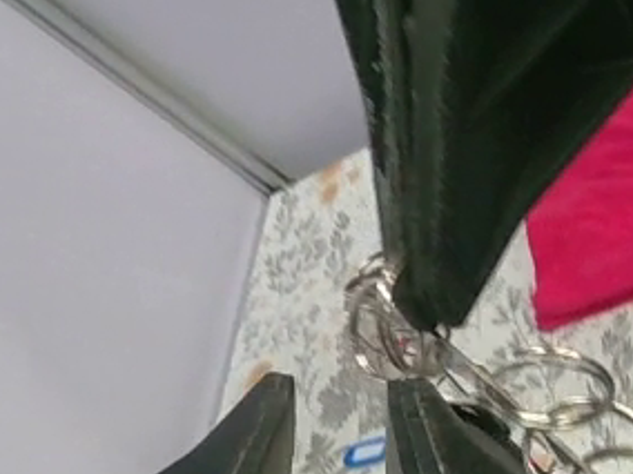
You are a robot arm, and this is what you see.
The surface at x=261, y=54 is how far from the camera?
[A] 135.2 cm
[B] 93.8 cm
-> B
The surface at x=237, y=121 is how far from the camera?
[A] 29.1 cm
[B] 102.6 cm
[C] 54.7 cm
[D] 15.5 cm
-> B
The surface at x=145, y=443 is how far from the camera?
[A] 52.2 cm
[B] 85.3 cm
[C] 32.0 cm
[D] 19.6 cm
-> B
The surface at x=152, y=16 is how far from the camera?
[A] 92.2 cm
[B] 155.9 cm
-> A
The surface at x=371, y=32 is how far from the camera?
[A] 16.3 cm
[B] 9.5 cm
-> A
The surface at x=134, y=56 is how far from the camera?
[A] 48.6 cm
[B] 24.3 cm
[C] 12.2 cm
[D] 97.2 cm
-> D
How far away does the surface at x=203, y=466 sit from the point where this was shot?
[A] 16.6 cm
[B] 9.9 cm
[C] 28.0 cm
[D] 47.0 cm
-> B
The surface at x=203, y=466 to the surface at x=134, y=56, how far?
[A] 92.0 cm
[B] 186.3 cm
-> A
